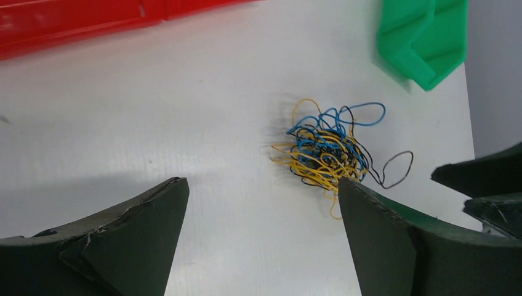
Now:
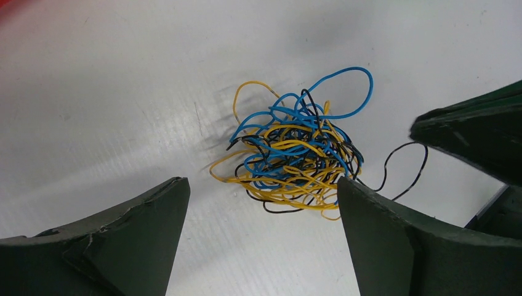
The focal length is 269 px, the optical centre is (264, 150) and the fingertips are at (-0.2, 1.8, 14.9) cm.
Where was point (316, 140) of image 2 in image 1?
[343, 142]
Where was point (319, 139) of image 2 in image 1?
[345, 142]
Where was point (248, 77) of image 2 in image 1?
[307, 96]
